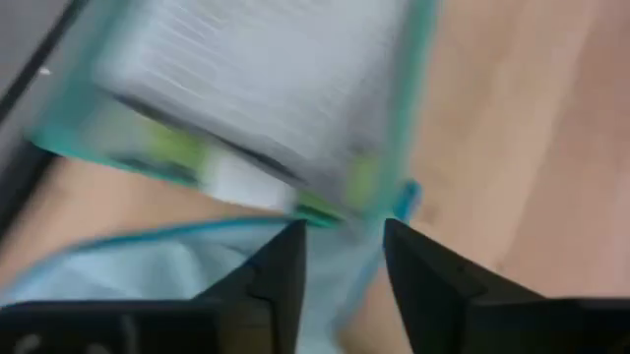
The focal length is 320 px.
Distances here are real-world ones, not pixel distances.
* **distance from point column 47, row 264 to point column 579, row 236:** 35.0 centimeters
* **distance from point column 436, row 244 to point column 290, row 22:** 11.5 centimeters
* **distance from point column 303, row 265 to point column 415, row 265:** 3.1 centimeters
